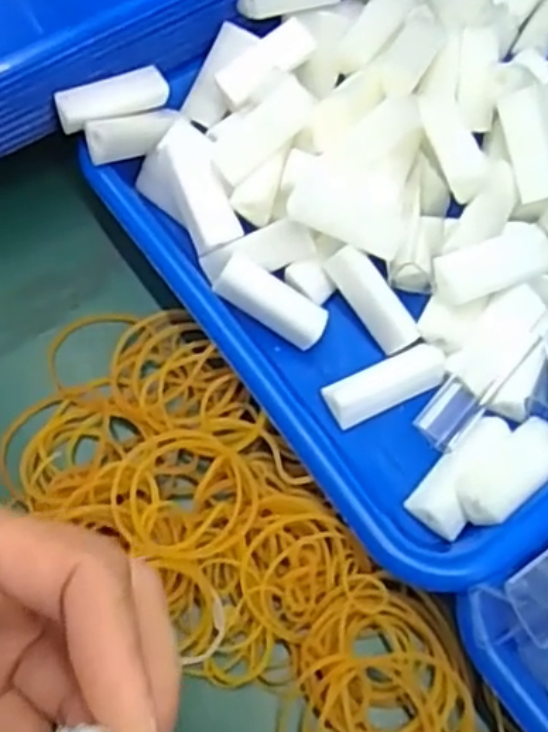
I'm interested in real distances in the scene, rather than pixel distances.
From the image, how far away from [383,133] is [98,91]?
0.395 feet

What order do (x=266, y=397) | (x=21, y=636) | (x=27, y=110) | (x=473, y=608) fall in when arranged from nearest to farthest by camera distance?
(x=21, y=636), (x=473, y=608), (x=266, y=397), (x=27, y=110)

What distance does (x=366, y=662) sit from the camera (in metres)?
0.27

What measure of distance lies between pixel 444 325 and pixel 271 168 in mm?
92

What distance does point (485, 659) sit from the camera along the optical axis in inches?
10.52

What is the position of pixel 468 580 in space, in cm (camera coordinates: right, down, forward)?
(6.3, 6.8, 27.1)

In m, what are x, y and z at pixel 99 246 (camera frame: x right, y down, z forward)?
(-0.077, -0.054, 0.361)

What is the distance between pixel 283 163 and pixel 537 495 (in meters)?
0.16

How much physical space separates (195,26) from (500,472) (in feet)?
0.74

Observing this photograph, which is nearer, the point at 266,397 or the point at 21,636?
the point at 21,636

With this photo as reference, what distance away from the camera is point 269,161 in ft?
1.07

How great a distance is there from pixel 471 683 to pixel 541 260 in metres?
0.15

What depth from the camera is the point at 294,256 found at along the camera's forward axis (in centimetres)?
32.5

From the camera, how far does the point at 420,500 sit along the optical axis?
0.30 meters

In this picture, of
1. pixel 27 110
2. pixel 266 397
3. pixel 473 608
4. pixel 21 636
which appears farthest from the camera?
pixel 27 110

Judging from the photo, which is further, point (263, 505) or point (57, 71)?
point (57, 71)

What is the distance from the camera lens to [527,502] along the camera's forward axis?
284 millimetres

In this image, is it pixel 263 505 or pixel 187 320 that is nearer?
pixel 263 505

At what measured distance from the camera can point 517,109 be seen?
33.2 cm

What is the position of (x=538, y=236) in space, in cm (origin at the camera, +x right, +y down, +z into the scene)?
(10.2, -5.0, 31.5)

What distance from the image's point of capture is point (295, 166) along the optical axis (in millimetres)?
323

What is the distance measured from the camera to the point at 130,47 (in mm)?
336

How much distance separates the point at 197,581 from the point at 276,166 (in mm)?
160
